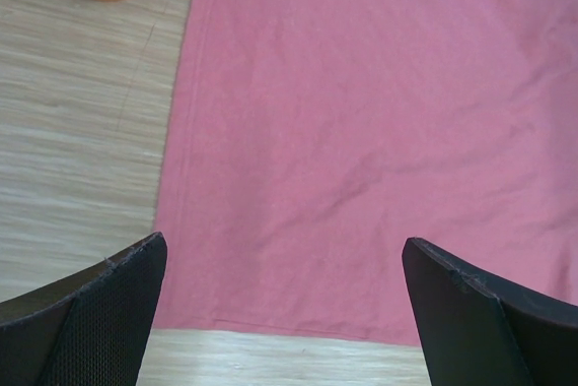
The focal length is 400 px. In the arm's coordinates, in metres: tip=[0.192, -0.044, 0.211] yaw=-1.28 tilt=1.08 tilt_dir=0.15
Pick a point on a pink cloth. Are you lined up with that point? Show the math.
Pink cloth: at (371, 100)
Where the gripper would land if lowered straight down: (229, 259)
Error right in the picture ~ 0.134 m
Error up in the picture ~ 0.157 m
Picture right, in the arm's axes = (cos(yaw), sin(yaw)) = (cos(-1.28), sin(-1.28)) = (0.287, -0.958)
Picture up, in the arm's axes = (-sin(yaw), cos(yaw)) = (0.958, 0.287)
Move = error right * picture right + error up * picture up = 0.134 * (0.287, -0.958) + 0.157 * (0.958, 0.287) = (0.189, -0.083) m
Target = tip + move = (0.192, -0.044) + (0.189, -0.083) = (0.381, -0.127) m
Distance to move = sqrt(0.189**2 + (-0.083)**2) = 0.206 m
Lined up (within 0.02 m)? 0.206 >= 0.02, so no
